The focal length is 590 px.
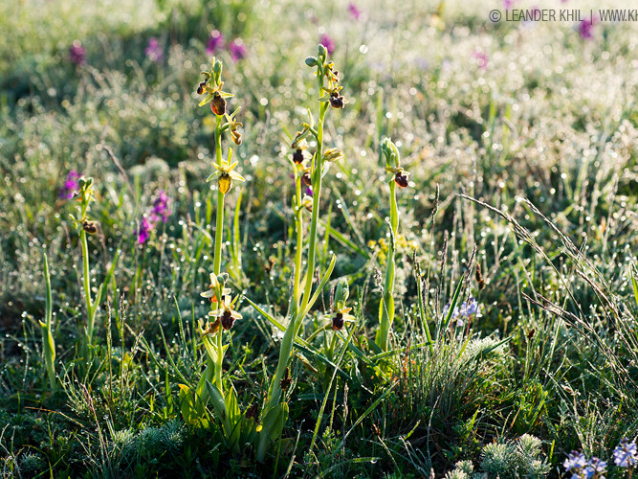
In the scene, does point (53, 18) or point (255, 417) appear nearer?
point (255, 417)

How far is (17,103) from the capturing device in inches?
203

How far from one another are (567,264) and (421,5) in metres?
5.85

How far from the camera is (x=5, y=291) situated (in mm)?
2704

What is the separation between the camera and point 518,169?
11.1ft

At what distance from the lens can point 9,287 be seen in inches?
106

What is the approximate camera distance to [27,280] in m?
2.71

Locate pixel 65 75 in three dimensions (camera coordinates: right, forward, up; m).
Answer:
(-2.29, 5.40, 1.48)

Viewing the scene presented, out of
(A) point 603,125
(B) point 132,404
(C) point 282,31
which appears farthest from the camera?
(C) point 282,31

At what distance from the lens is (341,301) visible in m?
1.59

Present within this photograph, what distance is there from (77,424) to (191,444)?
513 mm

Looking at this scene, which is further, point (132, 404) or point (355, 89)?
point (355, 89)

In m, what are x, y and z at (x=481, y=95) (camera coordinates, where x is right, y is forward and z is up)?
(1.22, 4.43, 1.08)

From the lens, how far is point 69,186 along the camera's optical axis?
3.21 m

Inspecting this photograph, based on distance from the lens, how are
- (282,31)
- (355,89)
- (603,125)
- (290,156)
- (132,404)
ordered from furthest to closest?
1. (282,31)
2. (355,89)
3. (603,125)
4. (132,404)
5. (290,156)

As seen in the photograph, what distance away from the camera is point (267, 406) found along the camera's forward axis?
1.72 meters

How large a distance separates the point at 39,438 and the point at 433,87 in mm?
3705

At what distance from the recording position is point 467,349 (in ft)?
6.58

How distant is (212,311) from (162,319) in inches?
43.4

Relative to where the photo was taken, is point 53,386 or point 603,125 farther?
point 603,125

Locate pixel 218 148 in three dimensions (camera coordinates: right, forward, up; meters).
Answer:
(-0.25, 1.48, 0.23)

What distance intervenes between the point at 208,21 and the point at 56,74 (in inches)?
63.4

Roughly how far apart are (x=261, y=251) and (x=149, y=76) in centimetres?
315
